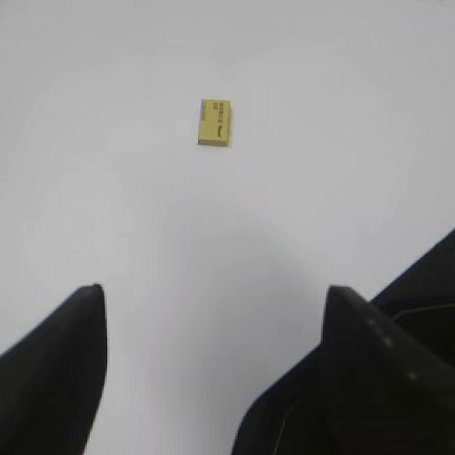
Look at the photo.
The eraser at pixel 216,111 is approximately 21 mm in width.
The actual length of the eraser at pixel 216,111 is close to 33 mm.
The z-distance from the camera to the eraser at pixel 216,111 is 364 mm.
